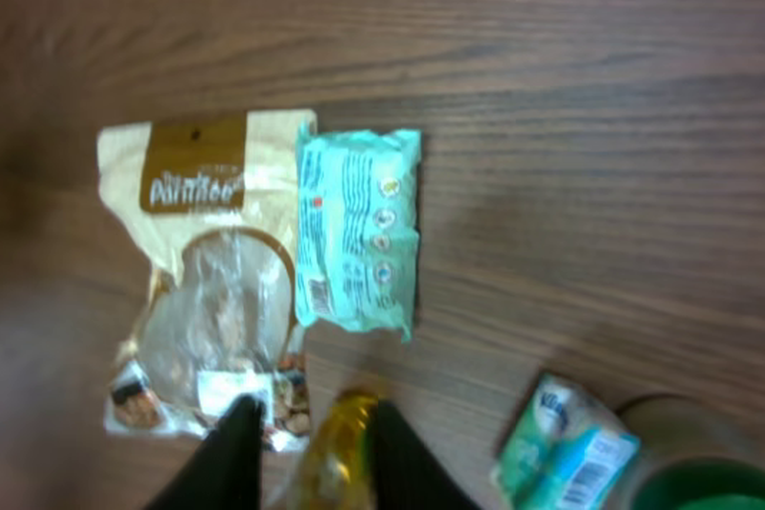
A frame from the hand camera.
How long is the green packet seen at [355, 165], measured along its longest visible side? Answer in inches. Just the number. 4.7
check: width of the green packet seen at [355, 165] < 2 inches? no
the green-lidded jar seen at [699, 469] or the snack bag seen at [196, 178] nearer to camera green-lidded jar
